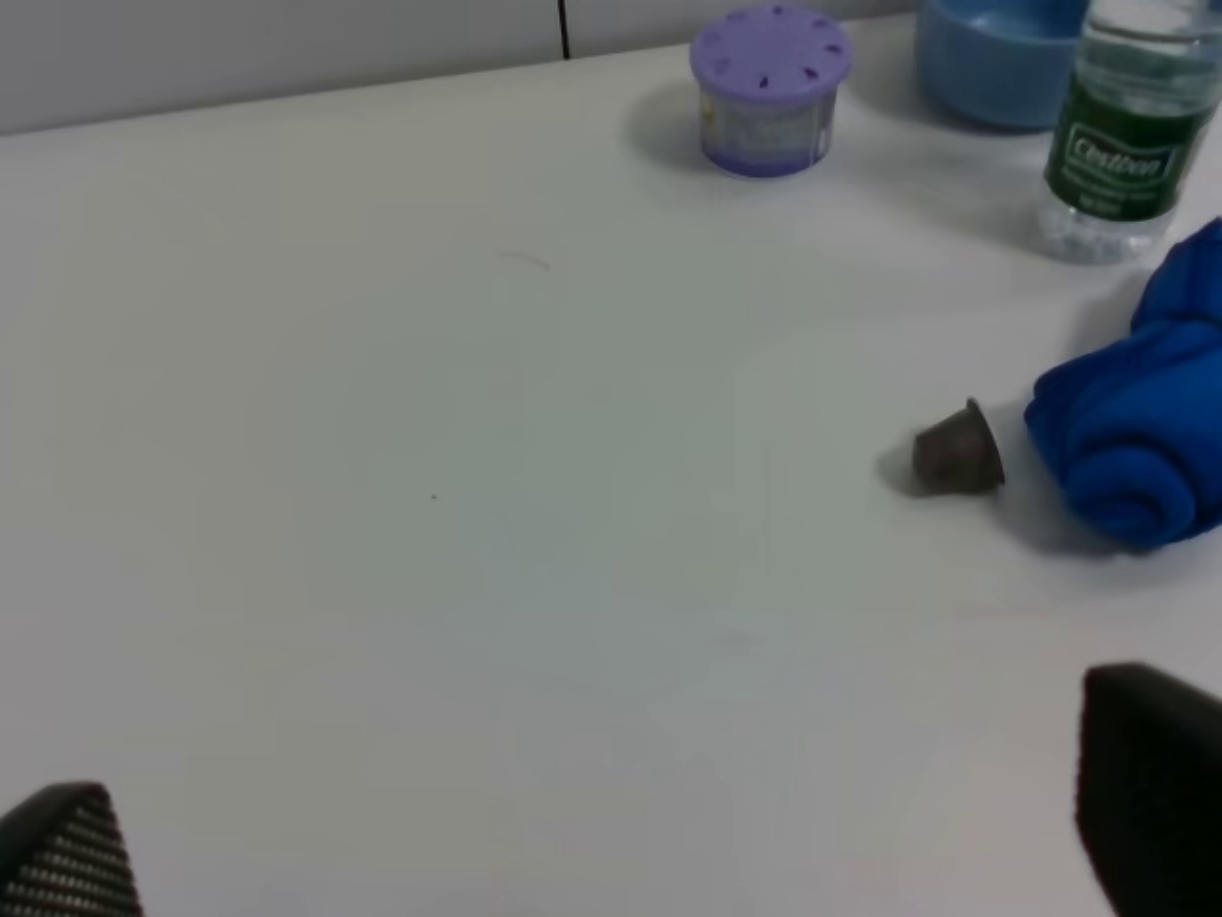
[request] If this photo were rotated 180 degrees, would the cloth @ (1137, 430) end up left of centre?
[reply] Yes
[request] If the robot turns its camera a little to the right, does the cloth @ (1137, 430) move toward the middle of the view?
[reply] Yes
